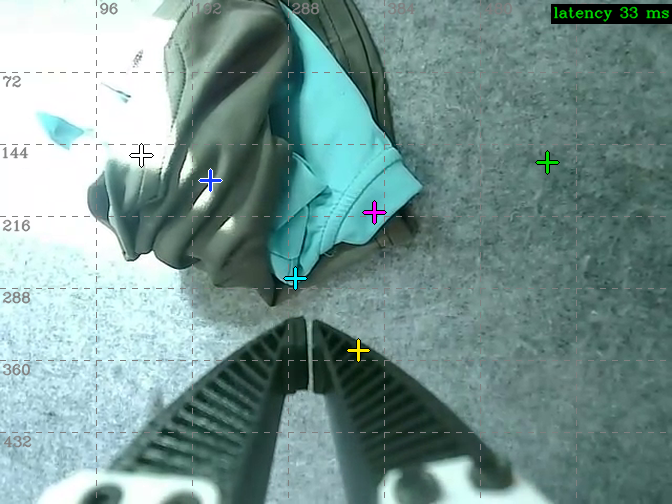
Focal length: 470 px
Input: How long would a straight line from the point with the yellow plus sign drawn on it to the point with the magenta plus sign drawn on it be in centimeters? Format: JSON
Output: {"result_cm": 13.9}
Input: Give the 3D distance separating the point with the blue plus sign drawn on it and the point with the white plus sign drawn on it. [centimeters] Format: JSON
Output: {"result_cm": 3.1}
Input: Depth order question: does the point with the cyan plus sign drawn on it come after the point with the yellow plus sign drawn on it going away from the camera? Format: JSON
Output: {"result": true}
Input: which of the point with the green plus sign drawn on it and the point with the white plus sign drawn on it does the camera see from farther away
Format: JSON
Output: {"result": "point with the green plus sign drawn on it"}
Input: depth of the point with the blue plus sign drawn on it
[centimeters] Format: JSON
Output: {"result_cm": 21.4}
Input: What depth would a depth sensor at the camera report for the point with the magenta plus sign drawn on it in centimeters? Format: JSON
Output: {"result_cm": 24.8}
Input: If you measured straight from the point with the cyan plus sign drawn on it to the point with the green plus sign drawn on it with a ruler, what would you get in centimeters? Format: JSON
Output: {"result_cm": 15.2}
